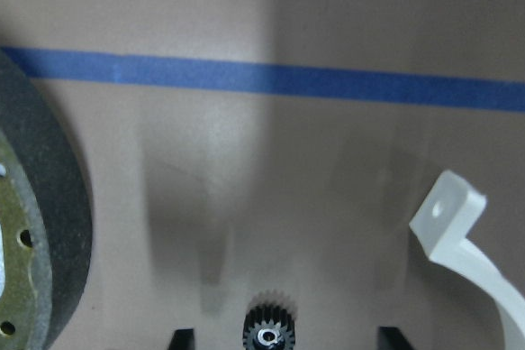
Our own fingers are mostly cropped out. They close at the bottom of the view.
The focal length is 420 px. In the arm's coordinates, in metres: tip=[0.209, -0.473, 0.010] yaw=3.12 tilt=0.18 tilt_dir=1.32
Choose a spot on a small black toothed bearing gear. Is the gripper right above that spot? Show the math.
Small black toothed bearing gear: pixel (269, 336)
Spot straight below the gripper: (284, 329)
Error right in the picture ≈ -0.007 m
Error up in the picture ≈ -0.005 m
Picture right, in the arm's axes = (cos(yaw), sin(yaw)) = (cos(3.12), sin(3.12)) = (-1.000, 0.022)
Picture up, in the arm's axes = (-sin(yaw), cos(yaw)) = (-0.022, -1.000)
Move = error right × picture right + error up × picture up = -0.007 × (-1.000, 0.022) + (-0.005) × (-0.022, -1.000) = (0.007, 0.005) m
Goal = tip + move = (0.209, -0.473) + (0.007, 0.005) = (0.216, -0.468) m
Length of the move = √(0.007² + 0.005²) = 0.009 m
Lined up (within 0.02 m)? 0.009 < 0.02, so yes
